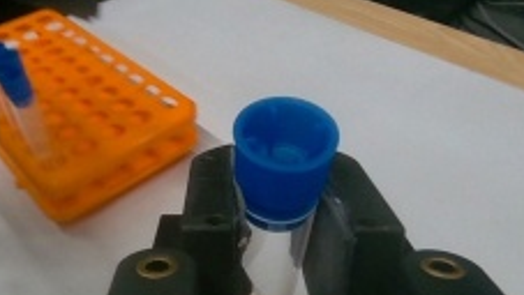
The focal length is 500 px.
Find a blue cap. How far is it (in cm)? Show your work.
Pixel: (287, 134)
Endpoints: (286, 97), (286, 227)
Size in pixels = 227 - 97 = 130 px
Physical size ~ 1.9 cm
Distance from the camera = focal length * physical size / size in pixels = 500 * 1.9 / 130 = 7.3 cm
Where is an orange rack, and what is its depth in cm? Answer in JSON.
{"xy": [114, 116], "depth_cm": 35.5}
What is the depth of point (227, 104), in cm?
43.6
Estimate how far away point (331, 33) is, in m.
0.51
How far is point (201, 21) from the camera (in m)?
0.56
